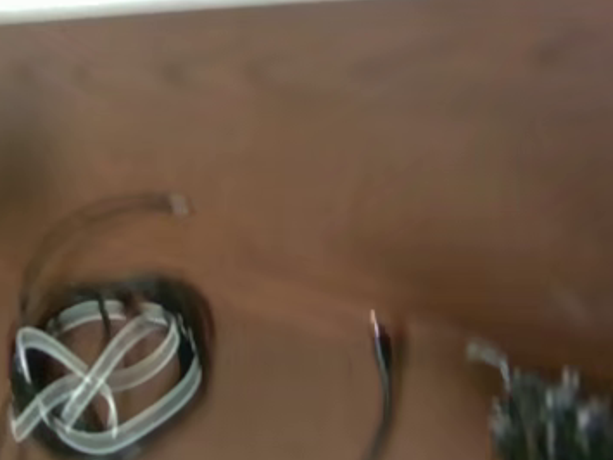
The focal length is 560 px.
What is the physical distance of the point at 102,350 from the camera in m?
0.386

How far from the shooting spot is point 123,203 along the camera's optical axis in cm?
46.0

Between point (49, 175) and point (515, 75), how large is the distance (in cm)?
40.6

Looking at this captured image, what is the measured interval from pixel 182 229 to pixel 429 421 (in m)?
0.223

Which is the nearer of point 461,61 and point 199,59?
point 461,61

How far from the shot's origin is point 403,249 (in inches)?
15.65

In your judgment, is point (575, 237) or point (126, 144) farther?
point (126, 144)

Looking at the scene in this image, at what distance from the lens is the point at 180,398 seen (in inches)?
14.13

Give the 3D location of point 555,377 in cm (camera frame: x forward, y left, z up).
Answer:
(33.9, -13.5, -8.2)

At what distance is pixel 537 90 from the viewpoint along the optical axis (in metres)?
0.458

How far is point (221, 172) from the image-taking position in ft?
1.518

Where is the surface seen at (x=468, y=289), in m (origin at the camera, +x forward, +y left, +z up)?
(0.375, -0.099, -0.037)

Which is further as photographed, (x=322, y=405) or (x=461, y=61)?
(x=461, y=61)

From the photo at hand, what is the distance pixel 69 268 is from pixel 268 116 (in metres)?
0.212

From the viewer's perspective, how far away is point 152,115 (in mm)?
516

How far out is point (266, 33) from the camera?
0.553 m

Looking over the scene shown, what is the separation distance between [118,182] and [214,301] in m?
0.159

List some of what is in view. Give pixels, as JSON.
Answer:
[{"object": "cables", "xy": [102, 374]}]
